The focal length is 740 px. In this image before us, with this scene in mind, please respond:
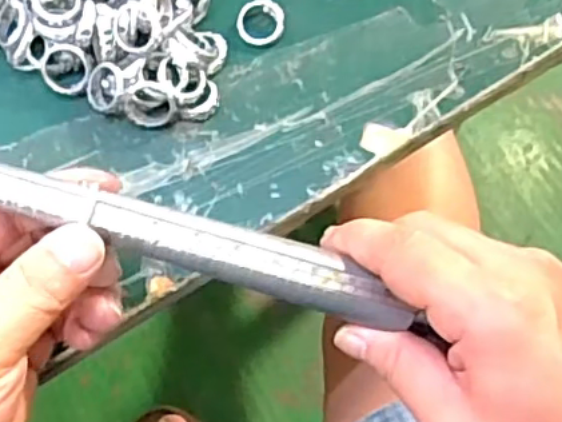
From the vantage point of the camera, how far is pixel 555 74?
1.124 metres

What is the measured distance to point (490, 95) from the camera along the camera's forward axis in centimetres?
33.0

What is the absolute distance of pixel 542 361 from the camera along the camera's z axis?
0.755 ft

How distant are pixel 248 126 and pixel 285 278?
3.53 inches

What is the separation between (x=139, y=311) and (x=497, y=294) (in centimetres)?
13.6

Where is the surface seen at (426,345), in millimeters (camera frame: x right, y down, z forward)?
(51, 47, 265)

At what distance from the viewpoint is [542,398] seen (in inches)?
9.08

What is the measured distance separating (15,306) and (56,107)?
127 millimetres

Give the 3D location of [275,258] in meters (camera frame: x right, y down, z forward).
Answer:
(-0.002, 0.016, 0.255)

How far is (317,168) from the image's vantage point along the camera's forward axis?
0.314 metres

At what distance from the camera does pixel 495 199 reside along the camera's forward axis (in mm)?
1086

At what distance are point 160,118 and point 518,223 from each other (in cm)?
85.0

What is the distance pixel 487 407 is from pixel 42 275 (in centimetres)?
14.6

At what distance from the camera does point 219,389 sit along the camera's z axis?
953mm

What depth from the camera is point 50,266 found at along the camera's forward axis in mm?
228

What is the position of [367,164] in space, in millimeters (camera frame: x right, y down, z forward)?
(36, -19, 316)

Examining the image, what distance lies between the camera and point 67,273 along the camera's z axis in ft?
0.751
